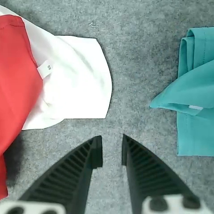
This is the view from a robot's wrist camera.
closest between pixel (20, 174) and pixel (134, 15) = pixel (134, 15)
closest between pixel (199, 169) and pixel (181, 191) = pixel (181, 191)
closest between pixel (142, 155) and pixel (96, 66) = pixel (142, 155)
depth to pixel (110, 15) = 23 centimetres
d(pixel (110, 15), pixel (20, 174)) = 23 centimetres
straight-line distance pixel (134, 15) to pixel (96, 66) = 7 centimetres
3D dist pixel (181, 191) to pixel (199, 169) = 18 centimetres
